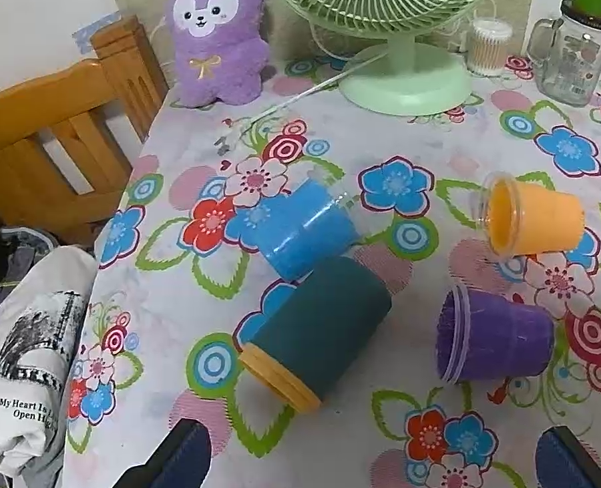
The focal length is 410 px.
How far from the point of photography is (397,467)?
252 millimetres

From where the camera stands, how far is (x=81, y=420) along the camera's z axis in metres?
0.32

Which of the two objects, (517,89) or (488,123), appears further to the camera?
(517,89)

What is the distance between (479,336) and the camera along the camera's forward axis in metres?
0.23

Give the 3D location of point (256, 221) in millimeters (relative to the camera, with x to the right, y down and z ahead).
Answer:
(-44, -23, 408)

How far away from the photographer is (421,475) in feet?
0.80

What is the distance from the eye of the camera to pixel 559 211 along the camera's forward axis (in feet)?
0.94

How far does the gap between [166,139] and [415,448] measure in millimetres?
474

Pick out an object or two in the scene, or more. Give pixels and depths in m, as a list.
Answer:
- blue cup (306, 239): 0.321 m
- orange cup (534, 225): 0.285 m
- teal cup (317, 339): 0.269 m

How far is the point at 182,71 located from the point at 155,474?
532mm

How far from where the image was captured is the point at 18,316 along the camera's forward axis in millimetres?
534

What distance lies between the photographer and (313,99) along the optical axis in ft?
1.70

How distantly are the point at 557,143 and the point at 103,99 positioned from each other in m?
0.66

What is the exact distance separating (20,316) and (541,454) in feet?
2.23

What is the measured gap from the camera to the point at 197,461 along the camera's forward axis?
99 millimetres

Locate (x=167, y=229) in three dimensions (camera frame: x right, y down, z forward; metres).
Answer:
(-0.144, -0.018, 0.427)

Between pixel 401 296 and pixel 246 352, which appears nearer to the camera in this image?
pixel 246 352

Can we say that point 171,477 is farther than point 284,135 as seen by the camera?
No
